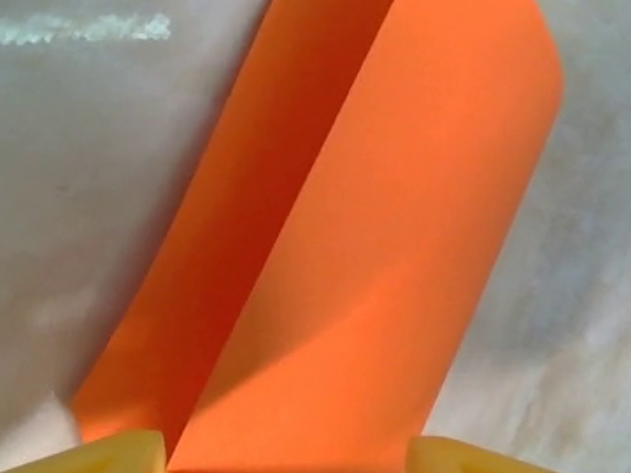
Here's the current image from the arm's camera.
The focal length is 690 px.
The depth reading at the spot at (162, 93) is 0.098 m.
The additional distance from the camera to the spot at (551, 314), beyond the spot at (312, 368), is 0.093 m.
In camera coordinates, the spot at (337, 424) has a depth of 0.131 m.
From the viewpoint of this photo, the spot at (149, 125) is 0.098 m away.
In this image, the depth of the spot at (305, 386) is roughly 0.123 m.
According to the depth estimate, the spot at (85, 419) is 0.105 m from the camera.
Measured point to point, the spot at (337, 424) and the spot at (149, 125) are 0.067 m apart.
